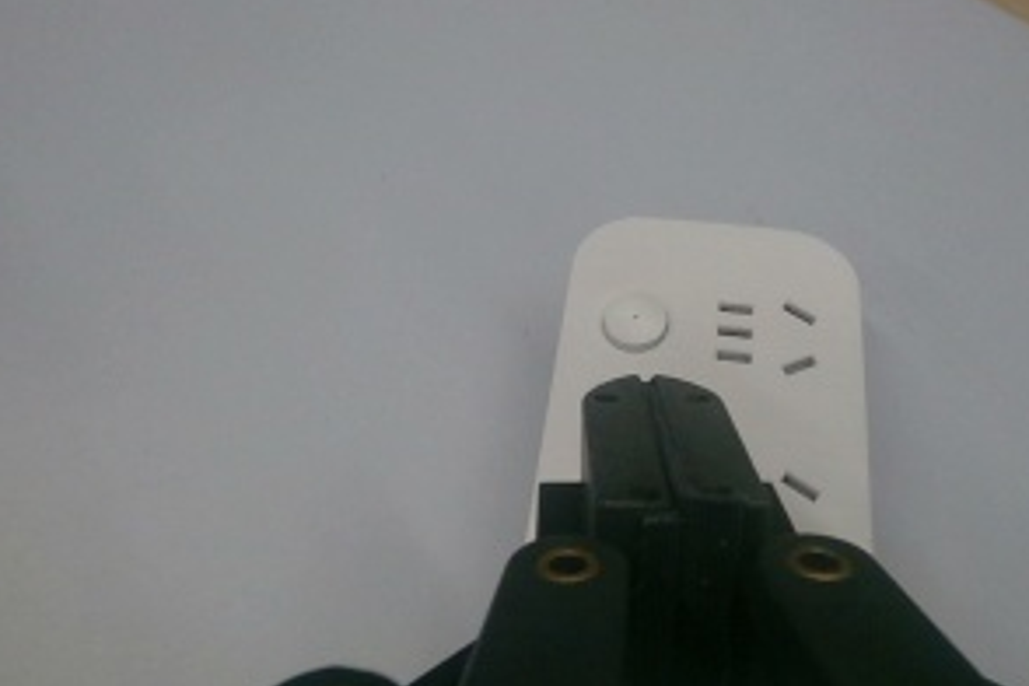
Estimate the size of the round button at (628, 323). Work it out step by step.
True size ≈ 1.4 cm
Edge pixels: (603, 323), (666, 323)
Size in pixels = 666 - 603 = 63 px
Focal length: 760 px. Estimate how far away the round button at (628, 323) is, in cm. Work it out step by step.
Depth = focal length * true size / size in pixels = 760 * 1.4 / 63 = 16.9 cm
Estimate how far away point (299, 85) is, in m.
0.261
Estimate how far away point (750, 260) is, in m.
0.181
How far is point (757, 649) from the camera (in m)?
0.066
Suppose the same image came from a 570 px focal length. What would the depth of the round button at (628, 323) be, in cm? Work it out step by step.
Depth = focal length * true size / size in pixels = 570 * 1.4 / 63 = 12.7 cm
